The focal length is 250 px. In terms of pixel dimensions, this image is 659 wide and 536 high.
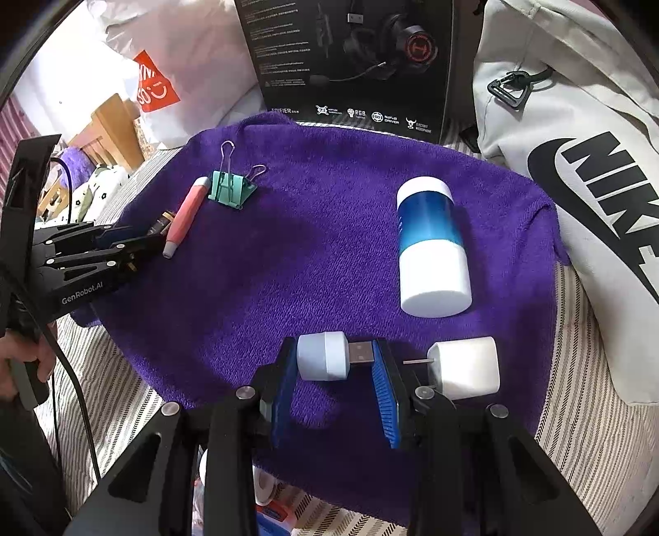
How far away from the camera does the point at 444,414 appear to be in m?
0.063

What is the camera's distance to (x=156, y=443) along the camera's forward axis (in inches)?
1.88

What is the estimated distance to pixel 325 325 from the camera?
5.36 inches

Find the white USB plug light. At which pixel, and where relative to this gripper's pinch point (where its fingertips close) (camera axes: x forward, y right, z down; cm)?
(325, 356), offset (-2.1, -0.5, -0.3)

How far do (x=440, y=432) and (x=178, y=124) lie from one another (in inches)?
14.61

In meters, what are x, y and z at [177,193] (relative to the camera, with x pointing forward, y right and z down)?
(0.206, -0.157, -0.085)

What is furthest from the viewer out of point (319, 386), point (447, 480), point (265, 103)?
point (265, 103)

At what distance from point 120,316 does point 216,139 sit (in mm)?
189

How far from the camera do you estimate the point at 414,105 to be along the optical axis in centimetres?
18.4

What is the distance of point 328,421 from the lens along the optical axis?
0.366 ft

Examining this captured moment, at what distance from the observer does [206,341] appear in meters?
0.139

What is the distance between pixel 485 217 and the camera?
0.484ft

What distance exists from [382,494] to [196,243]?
0.207m

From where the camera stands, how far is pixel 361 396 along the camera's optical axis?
0.116 metres

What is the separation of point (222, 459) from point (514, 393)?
12.4 cm

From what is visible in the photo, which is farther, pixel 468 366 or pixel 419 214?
pixel 419 214

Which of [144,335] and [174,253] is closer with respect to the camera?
[144,335]

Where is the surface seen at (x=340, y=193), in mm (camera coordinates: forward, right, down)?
(179, 4, -63)
